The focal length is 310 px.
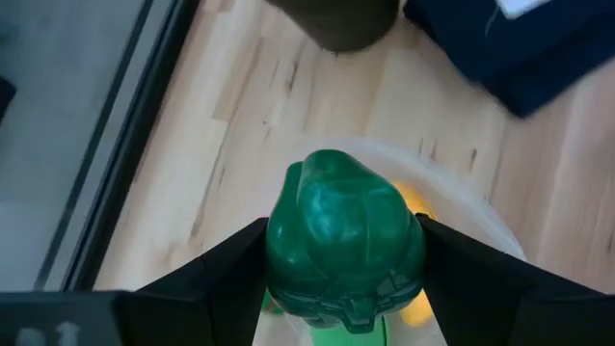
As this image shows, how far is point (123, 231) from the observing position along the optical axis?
32.0cm

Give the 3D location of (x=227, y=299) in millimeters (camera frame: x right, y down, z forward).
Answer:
(-17, 27, 67)

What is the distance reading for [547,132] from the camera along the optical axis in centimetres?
20.6

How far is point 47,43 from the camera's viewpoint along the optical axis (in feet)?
6.079

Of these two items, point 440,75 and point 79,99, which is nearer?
point 440,75

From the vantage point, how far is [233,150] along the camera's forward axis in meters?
0.293

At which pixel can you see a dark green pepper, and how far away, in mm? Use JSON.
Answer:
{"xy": [343, 238], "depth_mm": 77}

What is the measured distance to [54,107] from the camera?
172.0 cm

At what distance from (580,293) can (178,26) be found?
15.31 inches

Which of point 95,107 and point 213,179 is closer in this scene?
point 213,179

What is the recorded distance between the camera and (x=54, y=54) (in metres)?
1.810

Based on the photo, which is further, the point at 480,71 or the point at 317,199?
the point at 480,71

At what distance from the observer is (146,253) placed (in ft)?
0.996

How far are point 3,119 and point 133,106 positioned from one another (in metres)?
2.225

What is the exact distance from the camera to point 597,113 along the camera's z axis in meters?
0.199

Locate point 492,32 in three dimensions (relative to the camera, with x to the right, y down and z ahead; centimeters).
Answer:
(13.0, -9.9, 21.7)

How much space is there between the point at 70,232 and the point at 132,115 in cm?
155.3

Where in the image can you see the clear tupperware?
[462, 192]

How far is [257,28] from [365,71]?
0.416ft
